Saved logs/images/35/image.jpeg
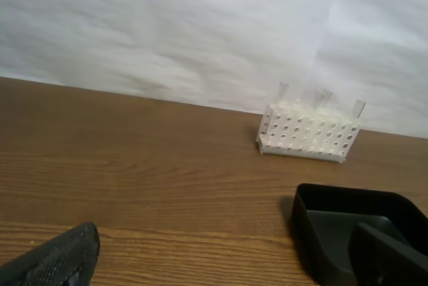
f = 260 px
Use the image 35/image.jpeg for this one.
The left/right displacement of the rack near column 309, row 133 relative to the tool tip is 6.0 inches to the right.
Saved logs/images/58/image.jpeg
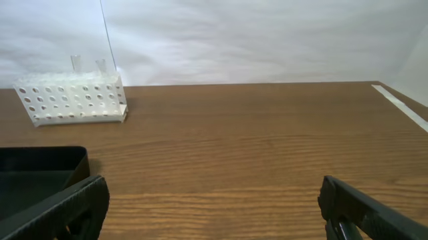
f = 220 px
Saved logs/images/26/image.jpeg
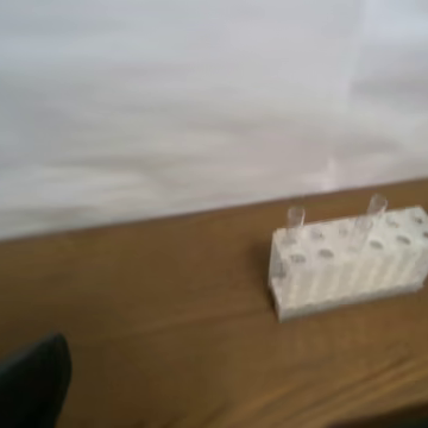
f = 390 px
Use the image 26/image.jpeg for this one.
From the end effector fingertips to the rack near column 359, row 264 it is 12.2 inches.
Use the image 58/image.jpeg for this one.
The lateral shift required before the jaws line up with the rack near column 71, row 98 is 11.7 inches to the left.
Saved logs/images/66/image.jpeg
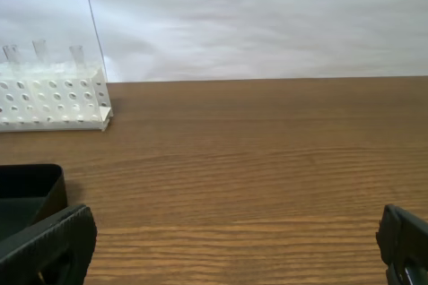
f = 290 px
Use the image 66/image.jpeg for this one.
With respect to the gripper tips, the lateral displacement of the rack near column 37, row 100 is 12.2 inches to the left.
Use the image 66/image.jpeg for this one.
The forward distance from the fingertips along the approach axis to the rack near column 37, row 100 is 11.4 inches.
